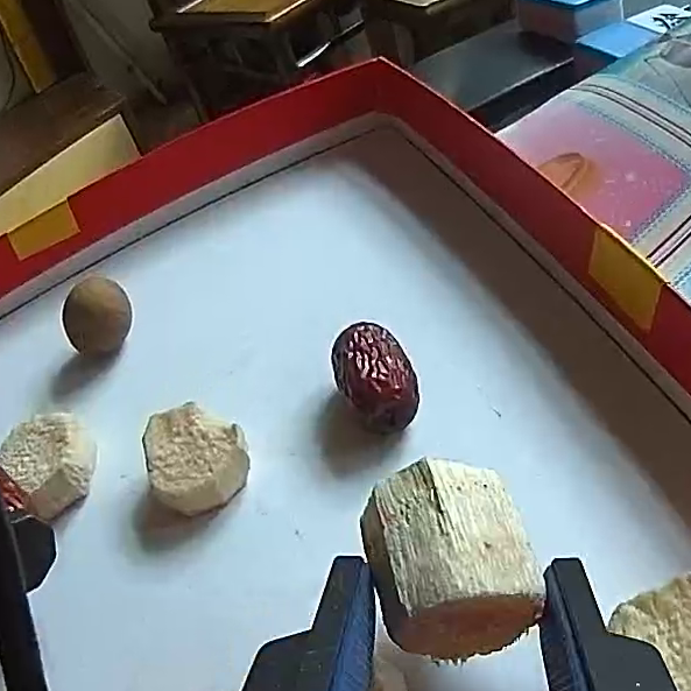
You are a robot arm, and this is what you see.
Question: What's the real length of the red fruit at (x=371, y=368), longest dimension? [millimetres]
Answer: 27 mm

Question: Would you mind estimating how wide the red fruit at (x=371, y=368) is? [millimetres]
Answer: 17 mm

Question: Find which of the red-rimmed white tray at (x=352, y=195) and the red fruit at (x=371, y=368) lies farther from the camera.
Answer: The red-rimmed white tray

